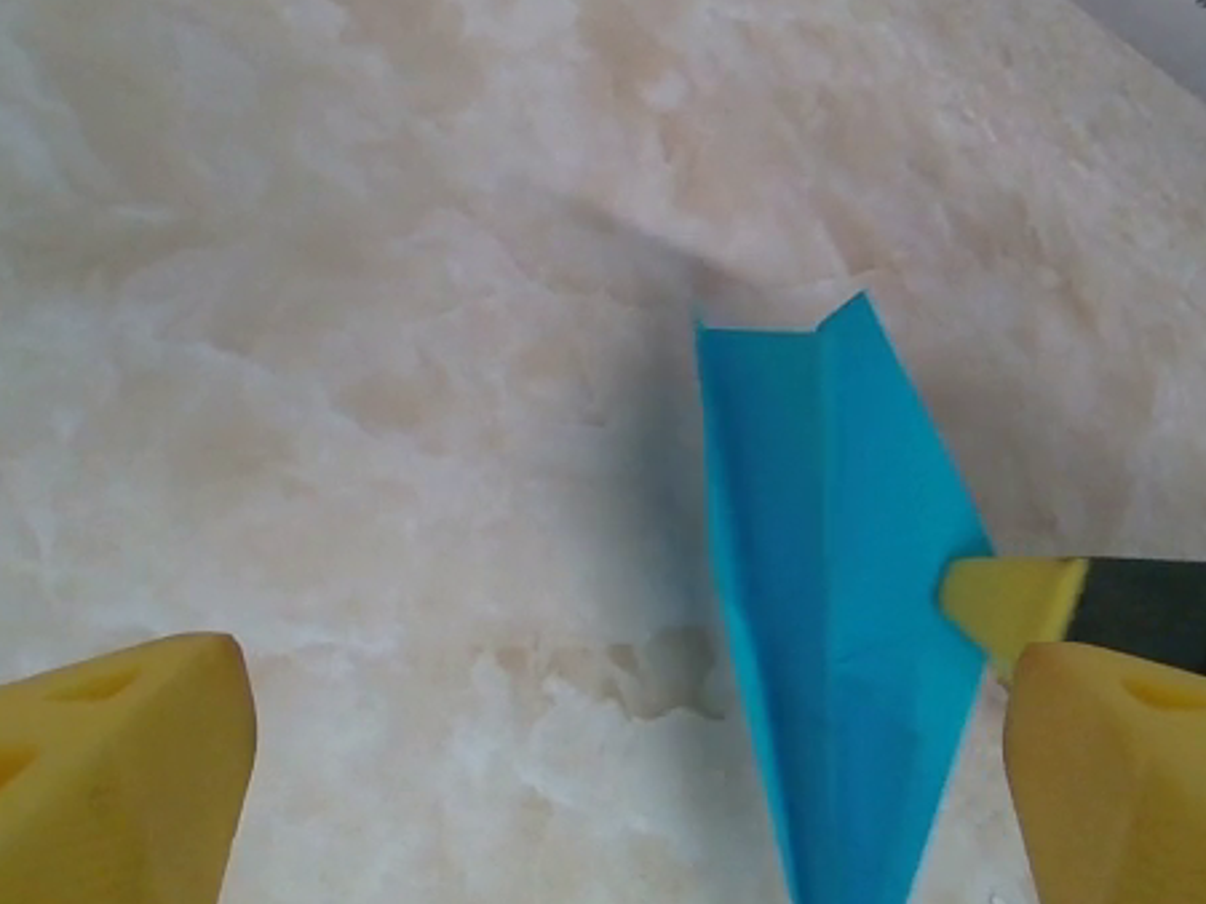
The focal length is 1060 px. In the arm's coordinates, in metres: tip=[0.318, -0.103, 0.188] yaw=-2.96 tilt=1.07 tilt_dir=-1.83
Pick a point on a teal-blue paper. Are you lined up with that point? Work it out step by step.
Teal-blue paper: pixel (843, 512)
Where the gripper would land if lowered vertically: (114, 763)
Error right in the picture ≈ 0.151 m
Error up in the picture ≈ 0.065 m
Picture right, in the arm's axes = (cos(yaw), sin(yaw)) = (cos(-2.96), sin(-2.96)) = (-0.984, -0.181)
Picture up, in the arm's axes = (-sin(yaw), cos(yaw)) = (0.181, -0.984)
Move = error right × picture right + error up × picture up = 0.151 × (-0.984, -0.181) + 0.065 × (0.181, -0.984) = (-0.137, -0.091) m
New position = tip + move = (0.318, -0.103) + (-0.137, -0.091) = (0.181, -0.194) m
Length of the move = √((-0.137)² + (-0.091)²) = 0.164 m
Lined up (within 0.02 m)? 0.164 ≥ 0.02, so no
